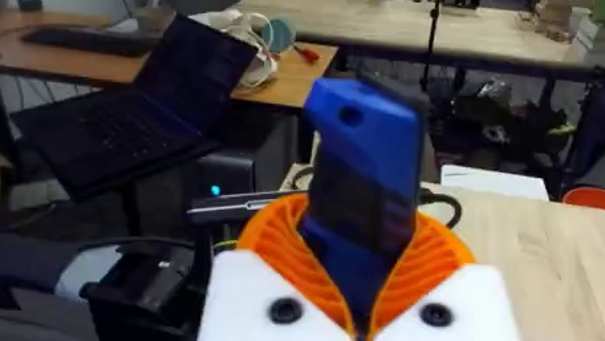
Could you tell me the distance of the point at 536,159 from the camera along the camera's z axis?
8.332 feet

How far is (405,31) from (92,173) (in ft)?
5.02

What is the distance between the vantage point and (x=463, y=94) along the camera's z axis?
2679mm

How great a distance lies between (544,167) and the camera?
246.7 cm

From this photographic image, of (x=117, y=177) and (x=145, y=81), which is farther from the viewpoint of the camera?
(x=145, y=81)

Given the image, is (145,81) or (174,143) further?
(145,81)

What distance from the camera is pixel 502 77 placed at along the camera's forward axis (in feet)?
10.76

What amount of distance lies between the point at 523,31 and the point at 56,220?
221.8 centimetres

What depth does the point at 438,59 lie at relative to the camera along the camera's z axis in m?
1.93

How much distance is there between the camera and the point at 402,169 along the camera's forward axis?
0.15 meters

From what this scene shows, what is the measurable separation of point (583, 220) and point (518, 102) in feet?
7.79

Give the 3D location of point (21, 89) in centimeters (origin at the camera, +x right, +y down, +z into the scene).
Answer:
(-122.9, -35.7, 227.2)

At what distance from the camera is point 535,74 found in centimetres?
192.2

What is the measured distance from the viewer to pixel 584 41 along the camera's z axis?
1.99m

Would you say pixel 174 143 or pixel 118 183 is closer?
pixel 118 183

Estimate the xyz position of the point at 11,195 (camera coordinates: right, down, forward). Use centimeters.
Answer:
(-115.4, 10.2, 205.4)

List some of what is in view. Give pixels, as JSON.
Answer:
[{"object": "blue smartphone", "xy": [364, 190]}]

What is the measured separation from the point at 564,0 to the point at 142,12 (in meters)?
1.86
